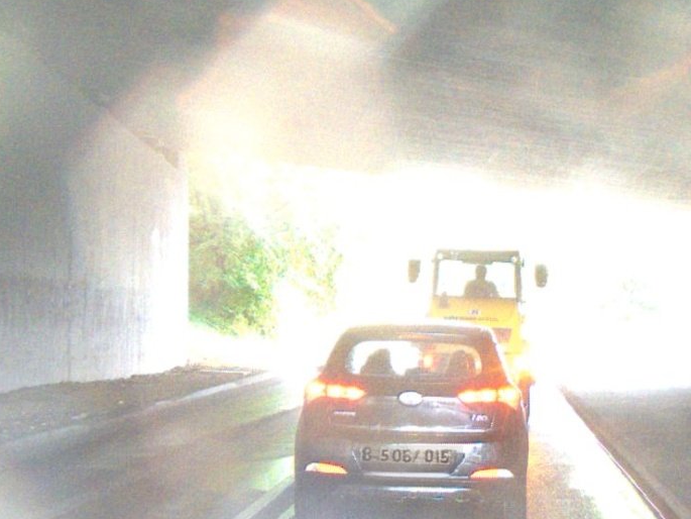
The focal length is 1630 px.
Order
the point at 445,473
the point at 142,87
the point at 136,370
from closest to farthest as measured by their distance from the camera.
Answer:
the point at 445,473, the point at 142,87, the point at 136,370

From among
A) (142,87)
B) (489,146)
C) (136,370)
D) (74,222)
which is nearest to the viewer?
(74,222)

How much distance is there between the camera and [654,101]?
102ft

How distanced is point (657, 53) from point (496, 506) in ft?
56.1

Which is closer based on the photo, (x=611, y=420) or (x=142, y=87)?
(x=611, y=420)

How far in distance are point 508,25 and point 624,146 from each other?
11539mm

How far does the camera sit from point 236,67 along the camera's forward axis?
2969 centimetres

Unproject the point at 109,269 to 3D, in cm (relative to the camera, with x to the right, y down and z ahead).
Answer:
(-463, 18, 3241)

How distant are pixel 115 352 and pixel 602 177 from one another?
563 inches

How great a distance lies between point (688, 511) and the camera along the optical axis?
1204 centimetres

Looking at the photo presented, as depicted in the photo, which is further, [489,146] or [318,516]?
[489,146]

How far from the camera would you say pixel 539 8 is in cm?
2438

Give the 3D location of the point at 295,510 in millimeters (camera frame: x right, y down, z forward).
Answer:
(-344, 1653, 11270)

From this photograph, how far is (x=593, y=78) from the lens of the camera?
29186mm

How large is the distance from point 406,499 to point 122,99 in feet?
75.3

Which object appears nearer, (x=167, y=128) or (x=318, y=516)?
(x=318, y=516)

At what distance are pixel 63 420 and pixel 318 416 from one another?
10642 millimetres

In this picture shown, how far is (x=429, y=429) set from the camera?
11.2 meters

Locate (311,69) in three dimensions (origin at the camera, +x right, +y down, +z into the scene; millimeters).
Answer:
(-615, -3255, 29551)

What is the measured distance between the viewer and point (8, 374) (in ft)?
84.3

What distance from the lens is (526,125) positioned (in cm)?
3426

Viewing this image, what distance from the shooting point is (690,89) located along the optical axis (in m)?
29.7

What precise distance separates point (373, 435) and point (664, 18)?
49.1ft
